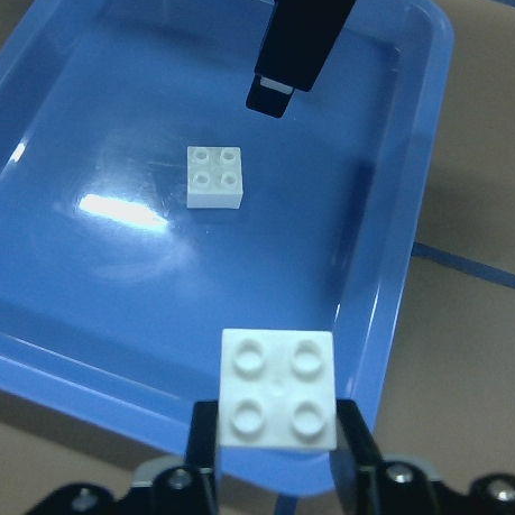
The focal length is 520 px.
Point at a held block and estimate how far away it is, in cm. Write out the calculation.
Position in the image: (278, 402)
Opposite edges: (276, 448), (279, 330)
Apparent span = sqrt((279 - 276)**2 + (448 - 330)**2) = 118 px
Physical span ~ 3.1 cm
Distance from the camera = focal length * physical span / apparent span = 520 * 3.1 / 118 = 13.7 cm
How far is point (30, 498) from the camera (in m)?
0.25
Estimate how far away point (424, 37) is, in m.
0.36
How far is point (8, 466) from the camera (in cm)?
25.4
